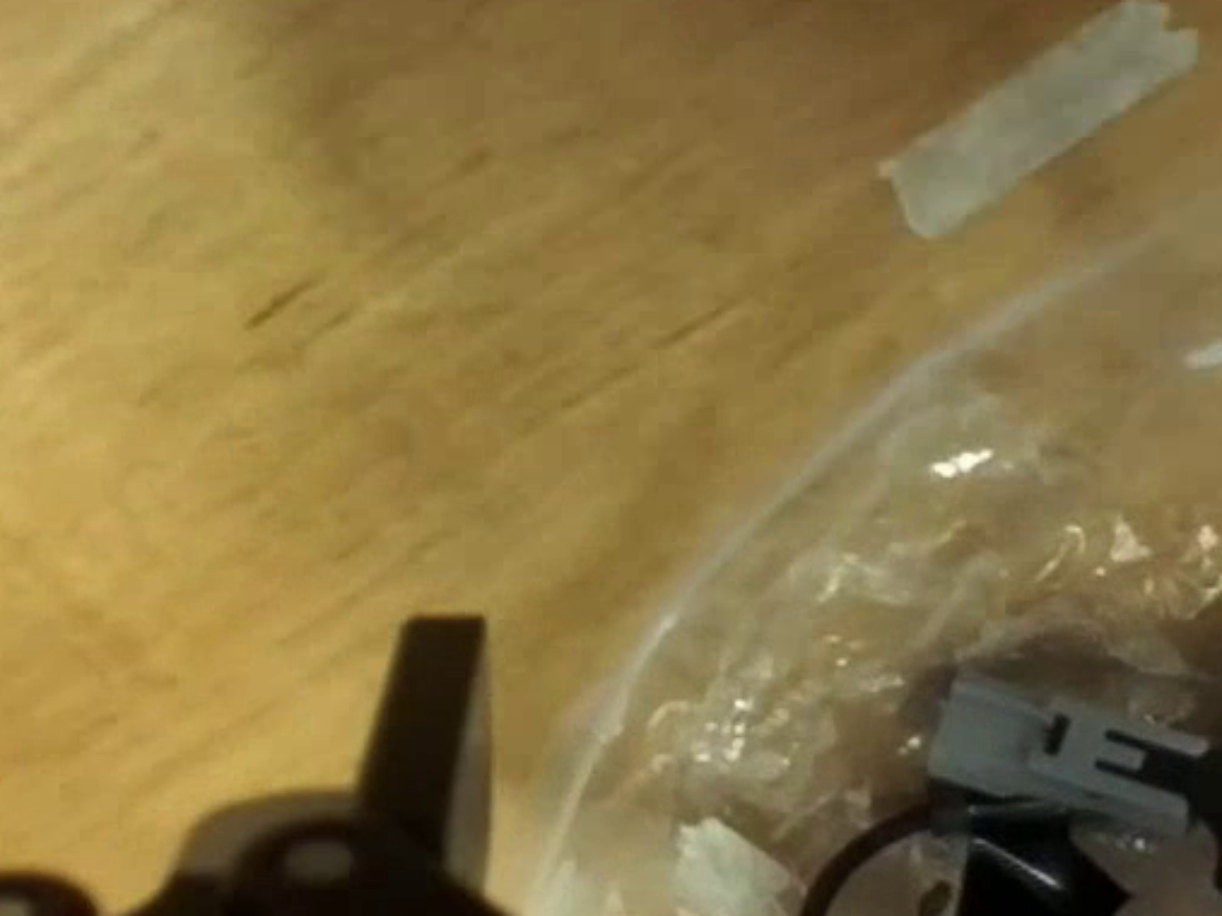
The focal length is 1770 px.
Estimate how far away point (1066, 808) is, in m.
0.272
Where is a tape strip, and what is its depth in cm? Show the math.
Position in the image: (1124, 56)
Opposite edges: (899, 208), (1170, 24)
Apparent size = sqrt((1170 - 899)^2 + (208 - 24)^2) = 328 px
Actual size ≈ 4.1 cm
Depth = focal length * actual size / apparent size = 1770 * 4.1 / 328 = 22.1 cm
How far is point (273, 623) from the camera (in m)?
0.258
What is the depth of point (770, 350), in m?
0.243
